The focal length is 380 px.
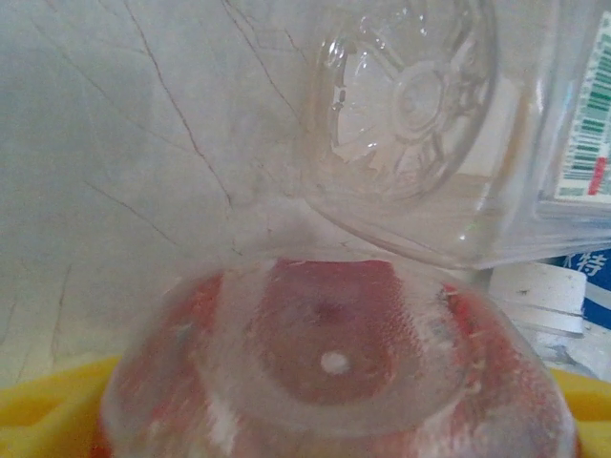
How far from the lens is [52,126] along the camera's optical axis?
2.76 inches

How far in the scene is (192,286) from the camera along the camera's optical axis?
0.09 m

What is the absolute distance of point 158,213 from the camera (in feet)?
0.28

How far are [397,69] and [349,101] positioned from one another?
19 mm

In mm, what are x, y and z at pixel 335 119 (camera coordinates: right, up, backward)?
(9, 30, -100)

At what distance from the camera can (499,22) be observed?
120 millimetres

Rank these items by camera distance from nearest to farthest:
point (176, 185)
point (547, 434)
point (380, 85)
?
1. point (547, 434)
2. point (176, 185)
3. point (380, 85)

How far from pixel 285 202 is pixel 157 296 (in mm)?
39

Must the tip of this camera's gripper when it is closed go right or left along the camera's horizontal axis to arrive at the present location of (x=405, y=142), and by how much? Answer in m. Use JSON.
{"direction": "right", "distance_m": 0.031}

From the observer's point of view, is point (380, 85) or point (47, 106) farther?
point (380, 85)

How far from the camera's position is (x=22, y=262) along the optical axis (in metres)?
0.07

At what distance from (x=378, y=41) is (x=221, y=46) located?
4.4 cm

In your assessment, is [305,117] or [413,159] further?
[413,159]

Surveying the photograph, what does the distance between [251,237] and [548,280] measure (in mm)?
105

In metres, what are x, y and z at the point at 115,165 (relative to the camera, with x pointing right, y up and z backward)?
(-0.038, 0.013, -0.077)

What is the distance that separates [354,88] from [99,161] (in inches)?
2.57

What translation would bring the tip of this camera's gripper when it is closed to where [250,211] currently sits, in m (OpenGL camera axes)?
(-0.013, 0.040, -0.002)

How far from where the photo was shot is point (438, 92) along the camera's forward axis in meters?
0.12

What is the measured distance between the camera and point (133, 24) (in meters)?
0.07

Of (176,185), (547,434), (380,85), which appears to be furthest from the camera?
(380,85)

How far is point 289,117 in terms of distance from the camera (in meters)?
0.09

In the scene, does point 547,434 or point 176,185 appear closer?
point 547,434

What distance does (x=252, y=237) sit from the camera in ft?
0.32

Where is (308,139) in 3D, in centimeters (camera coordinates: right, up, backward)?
(0.2, 2.4, -9.8)

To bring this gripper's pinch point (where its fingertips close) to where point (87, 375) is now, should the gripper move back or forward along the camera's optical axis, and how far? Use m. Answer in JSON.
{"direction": "back", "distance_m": 0.017}

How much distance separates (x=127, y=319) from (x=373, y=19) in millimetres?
97

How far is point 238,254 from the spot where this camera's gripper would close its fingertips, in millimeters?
34
